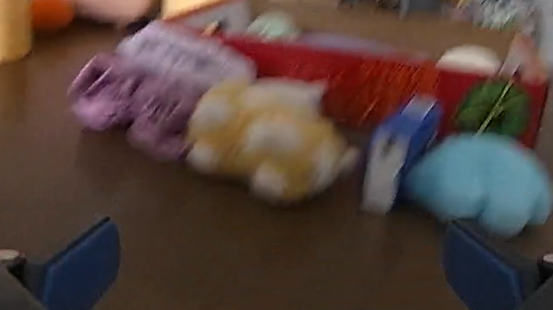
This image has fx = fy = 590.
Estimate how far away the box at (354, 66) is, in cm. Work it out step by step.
True span ≈ 24.9 cm
Opposite edges: (237, 50), (547, 93)
Span in the image = √((547 − 237)² + (93 − 50)²) = 313 px
Depth = focal length × true span ÷ span in the image = 590 × 24.9 ÷ 313 = 46.9 cm
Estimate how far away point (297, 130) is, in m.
0.345
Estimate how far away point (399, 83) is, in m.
0.449
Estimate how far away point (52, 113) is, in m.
0.468
